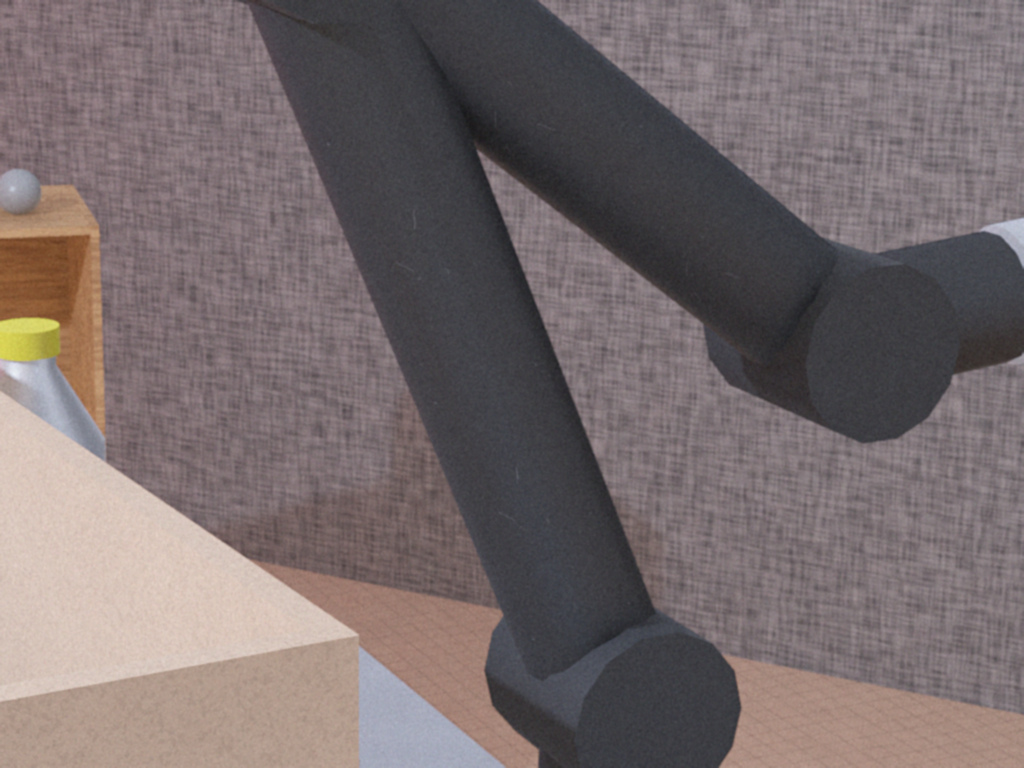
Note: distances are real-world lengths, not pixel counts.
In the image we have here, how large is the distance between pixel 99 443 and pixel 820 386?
424 millimetres

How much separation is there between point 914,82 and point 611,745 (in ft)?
9.114

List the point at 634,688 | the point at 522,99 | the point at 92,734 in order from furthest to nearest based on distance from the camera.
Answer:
the point at 634,688 → the point at 522,99 → the point at 92,734

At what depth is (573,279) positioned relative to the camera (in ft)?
12.568

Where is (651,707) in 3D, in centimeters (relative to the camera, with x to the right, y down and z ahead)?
(4.7, 10.8, 82.7)

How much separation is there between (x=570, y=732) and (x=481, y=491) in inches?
3.42

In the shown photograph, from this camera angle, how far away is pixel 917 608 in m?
3.666

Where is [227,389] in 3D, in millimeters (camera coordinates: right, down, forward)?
(-483, 9, 4205)

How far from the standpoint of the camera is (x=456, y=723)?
356.2 centimetres

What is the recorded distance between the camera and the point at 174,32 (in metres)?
4.099

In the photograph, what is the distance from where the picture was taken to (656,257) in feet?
2.700

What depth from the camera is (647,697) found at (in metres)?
0.825

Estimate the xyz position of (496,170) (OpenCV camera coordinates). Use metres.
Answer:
(-0.024, -0.332, 3.856)

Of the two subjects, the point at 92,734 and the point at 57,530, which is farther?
the point at 57,530

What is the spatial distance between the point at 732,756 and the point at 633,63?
3.396 feet

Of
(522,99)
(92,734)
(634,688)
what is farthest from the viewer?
(634,688)

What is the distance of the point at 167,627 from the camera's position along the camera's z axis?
0.741 meters

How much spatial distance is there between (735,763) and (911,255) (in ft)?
8.587

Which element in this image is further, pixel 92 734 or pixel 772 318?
pixel 772 318

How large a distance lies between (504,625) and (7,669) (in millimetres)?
178

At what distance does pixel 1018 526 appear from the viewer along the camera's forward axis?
3.561 metres

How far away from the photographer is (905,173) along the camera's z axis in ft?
11.580

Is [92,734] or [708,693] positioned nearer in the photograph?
[92,734]
